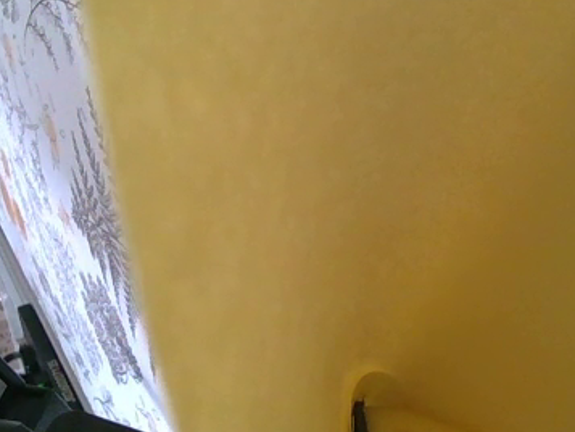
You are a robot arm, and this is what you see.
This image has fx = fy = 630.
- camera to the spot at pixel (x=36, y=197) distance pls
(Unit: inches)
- The estimated depth of the spot at pixel (x=36, y=197) from the camera is 13.3in.
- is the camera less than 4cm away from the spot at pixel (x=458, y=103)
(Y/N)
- N.
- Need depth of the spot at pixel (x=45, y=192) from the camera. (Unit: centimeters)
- From where the picture was taken, the spot at pixel (x=45, y=192) is about 30.9cm away.
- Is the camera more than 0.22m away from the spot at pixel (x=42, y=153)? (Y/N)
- Y.
